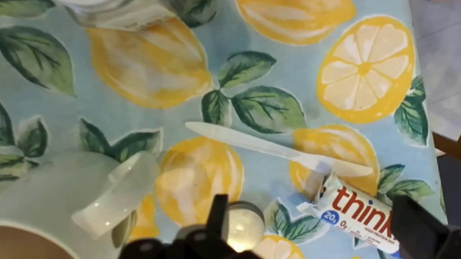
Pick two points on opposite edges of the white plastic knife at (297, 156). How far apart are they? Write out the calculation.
Physical size ≈ 15.2 cm
Edges: (185, 125), (365, 175)
Size in the image = √((365 − 185)² + (175 − 125)²) = 187 px
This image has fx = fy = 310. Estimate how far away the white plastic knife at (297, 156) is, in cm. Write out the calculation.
Depth = focal length × physical size / size in the image = 310 × 15.2 / 187 = 25.2 cm
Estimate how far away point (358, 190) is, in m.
0.245
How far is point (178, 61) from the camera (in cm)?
20.8
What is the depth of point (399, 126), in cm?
24.4
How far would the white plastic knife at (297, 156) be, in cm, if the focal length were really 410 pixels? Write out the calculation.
Depth = focal length × physical size / size in the image = 410 × 15.2 / 187 = 33.3 cm
